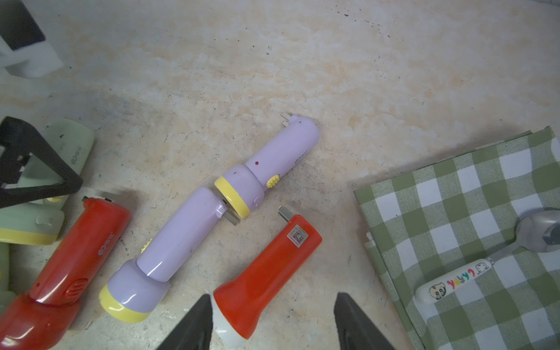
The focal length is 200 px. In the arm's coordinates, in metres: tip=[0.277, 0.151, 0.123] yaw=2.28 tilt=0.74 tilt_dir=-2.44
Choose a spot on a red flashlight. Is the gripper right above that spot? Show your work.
Red flashlight: at (266, 272)
Where the gripper would land: (276, 275)
Gap right in the picture ≈ -0.009 m
Gap up in the picture ≈ 0.001 m
Picture right, in the arm's axes = (cos(yaw), sin(yaw)) = (cos(2.28), sin(2.28)) = (-0.651, 0.759)
Picture up, in the arm's axes = (-sin(yaw), cos(yaw)) = (-0.759, -0.651)
Move = gap right * picture right + gap up * picture up = -0.009 * (-0.651, 0.759) + 0.001 * (-0.759, -0.651) = (0.005, -0.007) m
New position = tip + move = (0.277, 0.151) + (0.005, -0.007) = (0.282, 0.144) m
Distance to move = sqrt(0.005^2 + (-0.007)^2) = 0.009 m
Lined up (within 0.02 m)? 0.009 < 0.02, so yes
